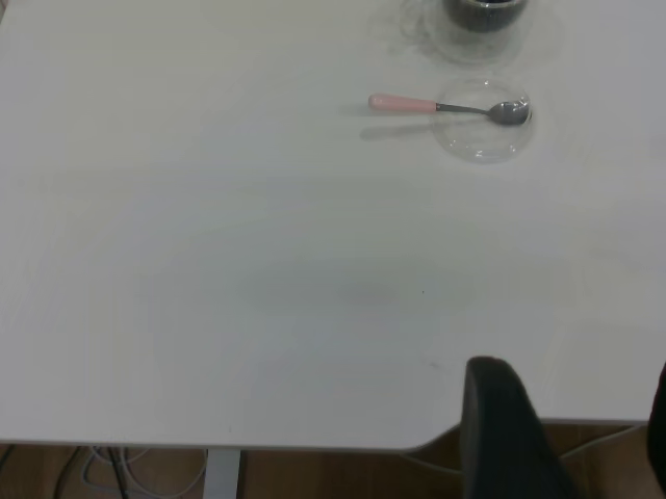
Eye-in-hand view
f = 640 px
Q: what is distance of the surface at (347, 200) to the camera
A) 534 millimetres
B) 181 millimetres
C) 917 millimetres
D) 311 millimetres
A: A)
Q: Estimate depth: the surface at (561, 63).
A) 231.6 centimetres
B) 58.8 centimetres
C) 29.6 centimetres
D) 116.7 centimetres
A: B)
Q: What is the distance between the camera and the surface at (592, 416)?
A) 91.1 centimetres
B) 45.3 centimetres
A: B)
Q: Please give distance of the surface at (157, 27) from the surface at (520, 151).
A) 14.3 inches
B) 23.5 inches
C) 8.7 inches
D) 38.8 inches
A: A)
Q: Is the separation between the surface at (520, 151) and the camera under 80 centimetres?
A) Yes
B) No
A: A)
